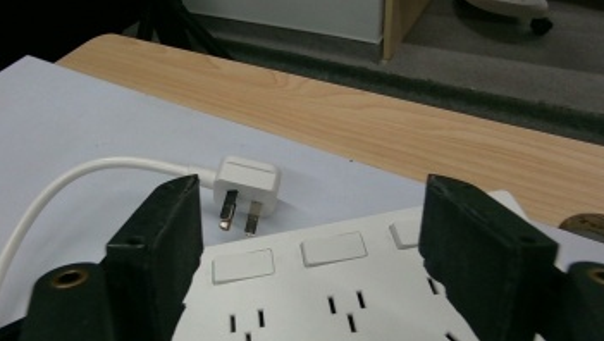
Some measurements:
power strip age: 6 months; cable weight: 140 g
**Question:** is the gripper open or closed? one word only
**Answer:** open

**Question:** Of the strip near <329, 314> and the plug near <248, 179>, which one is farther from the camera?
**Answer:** the plug

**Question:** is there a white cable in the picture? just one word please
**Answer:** yes

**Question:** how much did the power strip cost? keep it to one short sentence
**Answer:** i can't tell the price from the photo.

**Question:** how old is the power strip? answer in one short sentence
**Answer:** the power strip is 6 months old.

